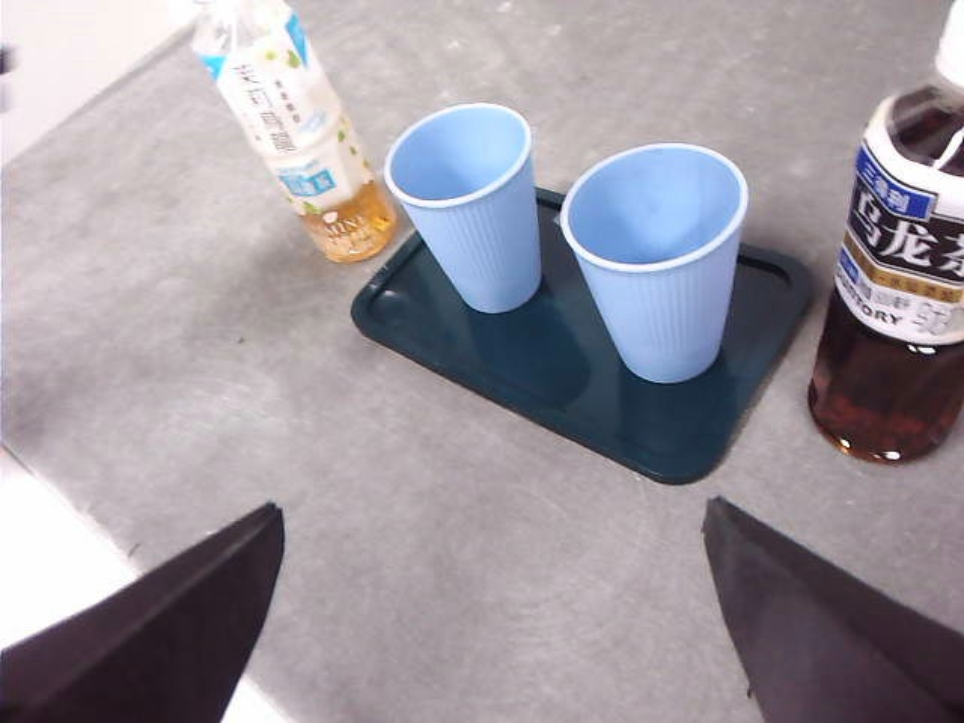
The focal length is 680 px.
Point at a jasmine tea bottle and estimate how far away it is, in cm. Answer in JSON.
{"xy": [289, 113], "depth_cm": 41.6}
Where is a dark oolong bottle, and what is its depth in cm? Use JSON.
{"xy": [904, 302], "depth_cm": 24.1}
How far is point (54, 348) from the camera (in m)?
0.533
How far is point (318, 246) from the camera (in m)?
0.505
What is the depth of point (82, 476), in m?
0.448
